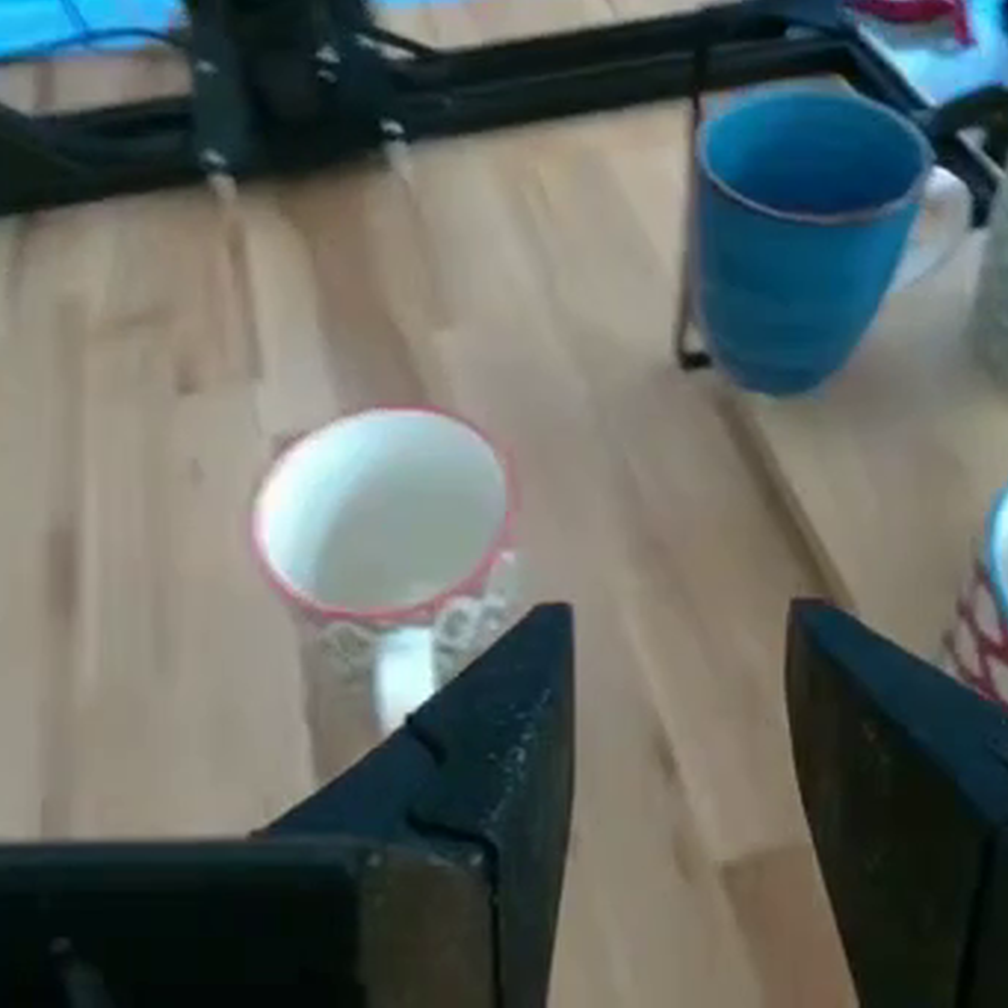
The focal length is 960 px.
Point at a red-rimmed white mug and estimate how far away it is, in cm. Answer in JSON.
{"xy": [388, 492], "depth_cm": 34.3}
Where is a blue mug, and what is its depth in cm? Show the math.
Pixel: (808, 155)
Edge pixels: (698, 320), (898, 114)
Apparent size = √((898 - 698)² + (320 - 114)²) = 287 px
True size ≈ 10.9 cm
Distance from the camera = focal length · true size / apparent size = 960 · 10.9 / 287 = 36.5 cm
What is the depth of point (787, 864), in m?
0.339
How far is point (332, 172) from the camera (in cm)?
59.3
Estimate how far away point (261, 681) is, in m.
0.383
